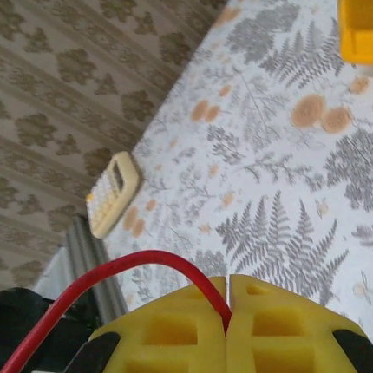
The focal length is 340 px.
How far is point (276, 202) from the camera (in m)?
0.333
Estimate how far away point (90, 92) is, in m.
0.654
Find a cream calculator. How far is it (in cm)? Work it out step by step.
Pixel: (110, 193)
Endpoints: (90, 228), (134, 160)
Span in pixels = √((134 − 90)² + (228 − 160)²) = 81 px
Actual span ≈ 13.8 cm
Distance from the camera = focal length × actual span ÷ span in pixels = 340 × 13.8 ÷ 81 = 57.9 cm
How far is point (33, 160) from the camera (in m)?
0.647
